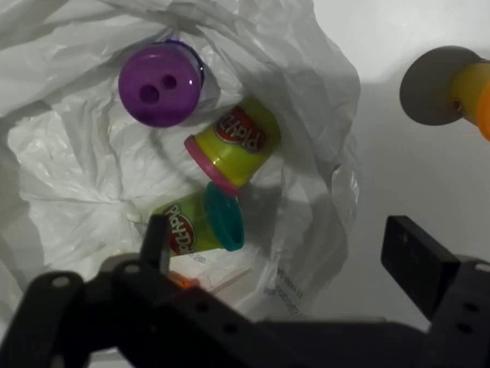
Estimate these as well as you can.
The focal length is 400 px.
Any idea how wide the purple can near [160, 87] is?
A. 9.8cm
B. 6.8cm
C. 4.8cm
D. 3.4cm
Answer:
C.
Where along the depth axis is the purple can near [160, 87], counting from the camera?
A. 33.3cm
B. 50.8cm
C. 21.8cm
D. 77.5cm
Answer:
C.
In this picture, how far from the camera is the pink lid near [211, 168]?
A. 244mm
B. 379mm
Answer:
A.
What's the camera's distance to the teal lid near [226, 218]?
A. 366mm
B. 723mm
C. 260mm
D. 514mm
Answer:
C.
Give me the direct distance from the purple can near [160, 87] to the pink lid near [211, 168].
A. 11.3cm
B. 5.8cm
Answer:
B.
